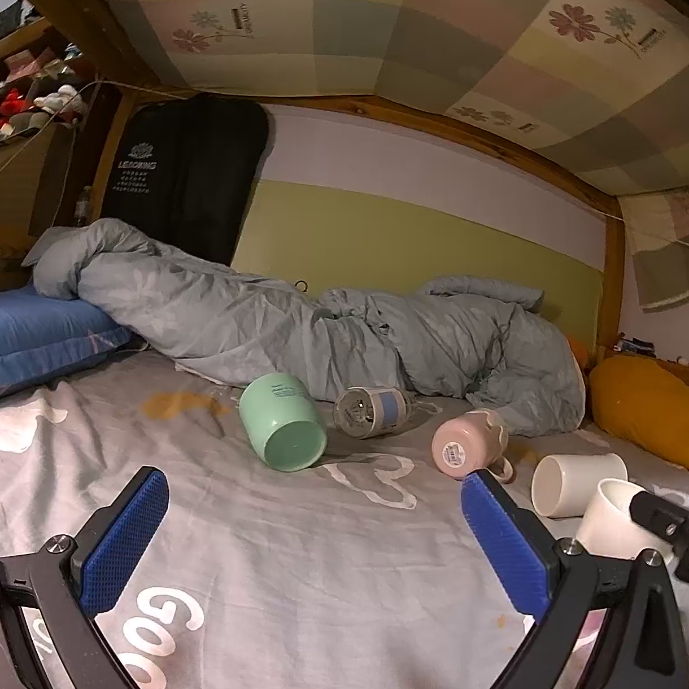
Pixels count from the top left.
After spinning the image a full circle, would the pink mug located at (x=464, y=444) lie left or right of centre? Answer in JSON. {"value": "right"}
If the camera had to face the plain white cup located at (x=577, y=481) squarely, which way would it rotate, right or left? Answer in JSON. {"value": "right"}
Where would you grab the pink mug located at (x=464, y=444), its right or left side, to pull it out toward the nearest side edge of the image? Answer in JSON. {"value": "right"}
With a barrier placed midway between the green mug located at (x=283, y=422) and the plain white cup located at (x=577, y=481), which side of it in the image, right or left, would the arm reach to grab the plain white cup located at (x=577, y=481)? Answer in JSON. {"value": "right"}
